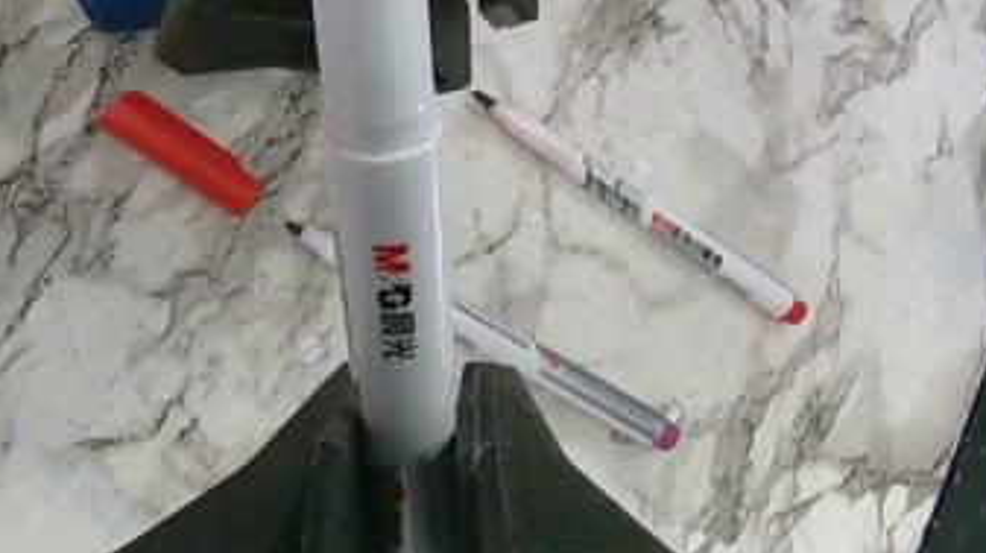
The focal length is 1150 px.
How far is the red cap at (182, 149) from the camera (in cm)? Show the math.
Physical size: about 4.0 cm
Endpoints: (113, 105), (256, 197)
Apparent size = sqrt((256 - 113)^2 + (197 - 105)^2) = 170 px
Depth = focal length * physical size / apparent size = 1150 * 4.0 / 170 = 27.1 cm
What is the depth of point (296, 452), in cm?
10.8
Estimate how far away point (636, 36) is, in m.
0.38
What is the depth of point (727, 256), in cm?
36.6
